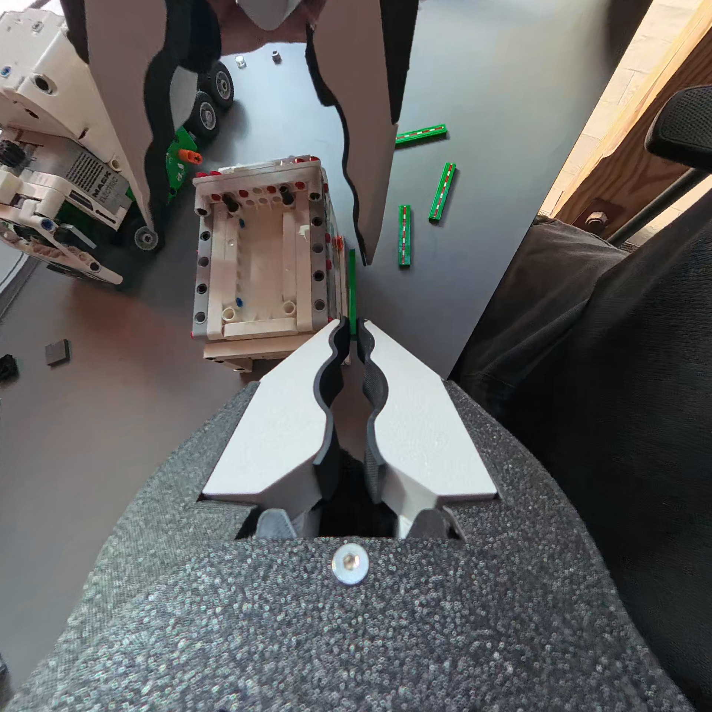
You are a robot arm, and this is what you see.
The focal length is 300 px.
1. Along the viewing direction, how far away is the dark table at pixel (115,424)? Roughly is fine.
around 21 centimetres
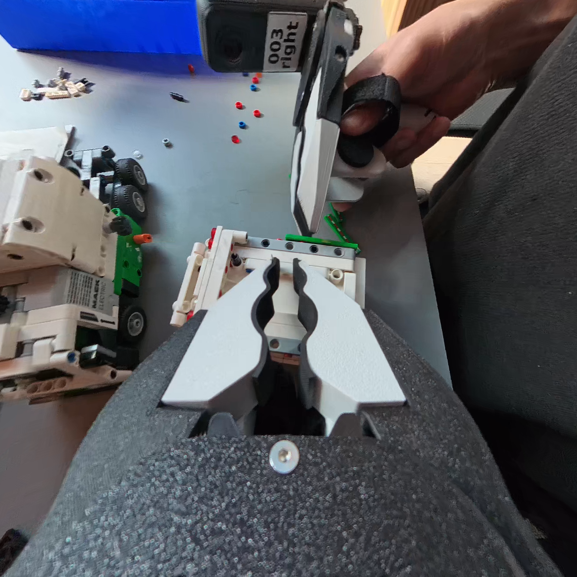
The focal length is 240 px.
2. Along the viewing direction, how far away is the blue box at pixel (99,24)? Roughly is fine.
around 30 centimetres
